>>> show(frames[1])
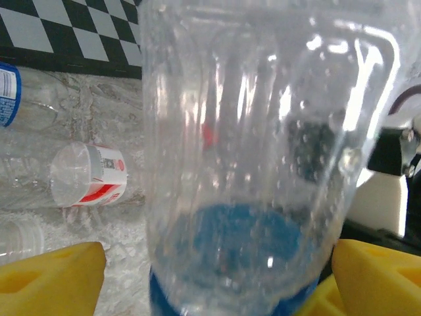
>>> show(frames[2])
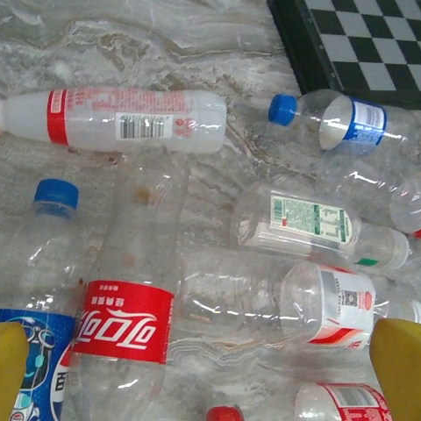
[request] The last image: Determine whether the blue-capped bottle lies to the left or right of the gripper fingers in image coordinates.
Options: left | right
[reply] left
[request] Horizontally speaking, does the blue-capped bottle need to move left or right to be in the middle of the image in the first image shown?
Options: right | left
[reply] right
